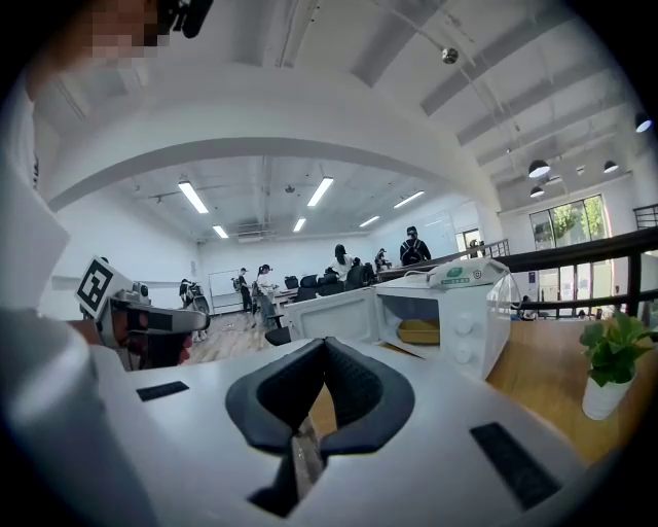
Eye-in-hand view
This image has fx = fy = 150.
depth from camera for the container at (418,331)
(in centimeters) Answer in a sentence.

The z-distance from the camera to the container at (418,331) is 44.5 centimeters.

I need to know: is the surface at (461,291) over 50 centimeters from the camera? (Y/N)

N.

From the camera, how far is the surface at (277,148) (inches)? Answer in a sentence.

The depth of the surface at (277,148) is 43.1 inches.

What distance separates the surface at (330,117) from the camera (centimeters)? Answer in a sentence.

The surface at (330,117) lies at roughly 118.9 centimeters from the camera.

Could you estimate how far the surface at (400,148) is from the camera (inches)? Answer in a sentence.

In camera coordinates, the surface at (400,148) has a depth of 59.6 inches.

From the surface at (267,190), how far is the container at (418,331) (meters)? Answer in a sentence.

Going straight from the surface at (267,190) to the container at (418,331) covers 4.295 meters.

